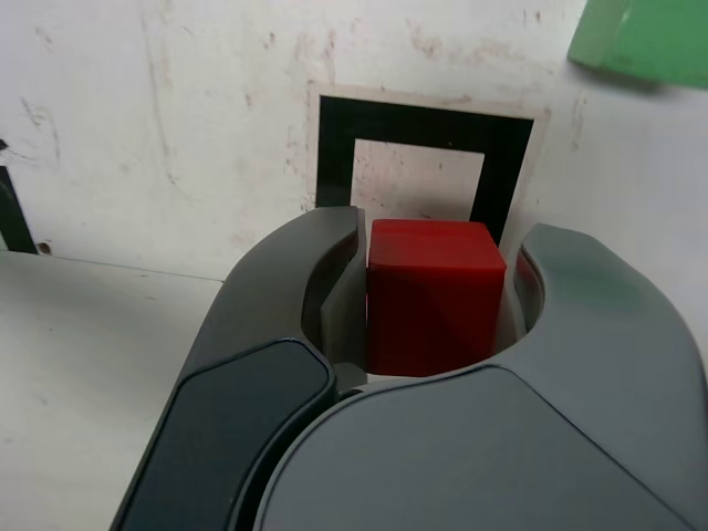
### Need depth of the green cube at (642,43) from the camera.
about 13.8 cm

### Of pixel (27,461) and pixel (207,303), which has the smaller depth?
pixel (207,303)

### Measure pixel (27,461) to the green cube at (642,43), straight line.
about 51.6 cm

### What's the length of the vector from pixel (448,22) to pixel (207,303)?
about 20.1 cm

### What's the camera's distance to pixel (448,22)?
about 17.4 cm

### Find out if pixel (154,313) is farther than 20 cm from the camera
yes

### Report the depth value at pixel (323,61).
about 18.8 cm

